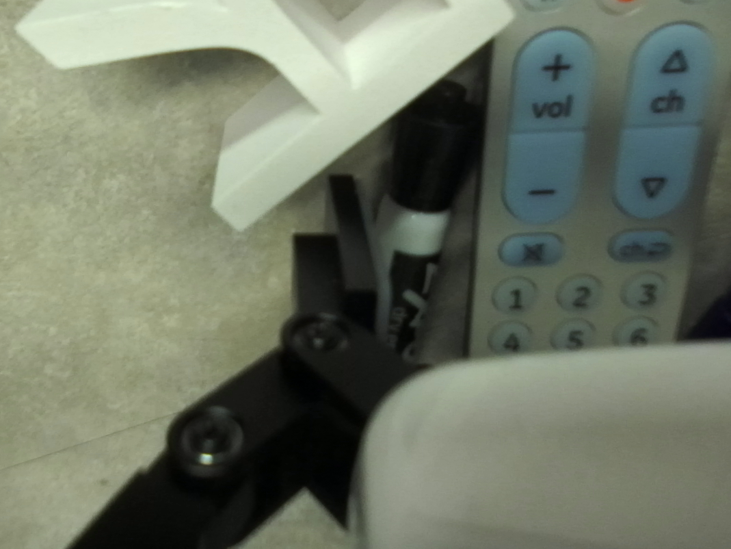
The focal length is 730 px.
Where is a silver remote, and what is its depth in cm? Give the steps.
Pixel: (615, 124)
Endpoints: (485, 130), (716, 147)
Size in the image = √((716 - 485)² + (147 - 130)²) = 232 px
True size ≈ 4.8 cm
Distance from the camera = focal length × true size / size in the image = 730 × 4.8 / 232 = 15.1 cm
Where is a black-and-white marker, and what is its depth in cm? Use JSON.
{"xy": [416, 221], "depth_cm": 16.7}
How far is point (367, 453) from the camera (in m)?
0.078
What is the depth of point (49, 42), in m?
0.124
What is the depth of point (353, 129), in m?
0.130
